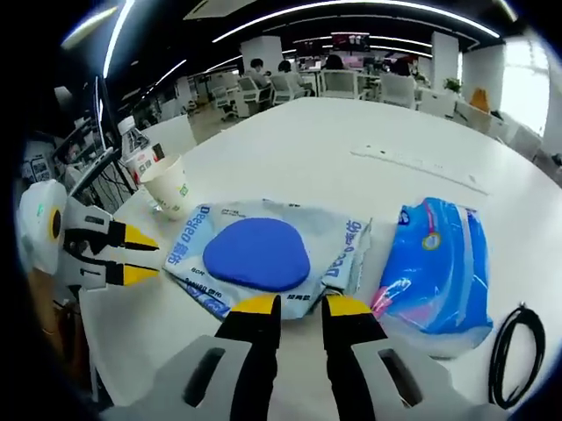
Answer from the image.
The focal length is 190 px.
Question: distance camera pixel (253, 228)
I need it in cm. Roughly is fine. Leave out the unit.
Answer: 19

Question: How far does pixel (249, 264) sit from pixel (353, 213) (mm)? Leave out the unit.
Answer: 132

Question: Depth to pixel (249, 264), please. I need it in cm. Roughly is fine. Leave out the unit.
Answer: 16

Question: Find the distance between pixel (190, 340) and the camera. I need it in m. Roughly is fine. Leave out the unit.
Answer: 0.12

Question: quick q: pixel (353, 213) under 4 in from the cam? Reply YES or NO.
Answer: NO

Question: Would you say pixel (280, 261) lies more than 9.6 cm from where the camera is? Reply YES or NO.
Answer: YES

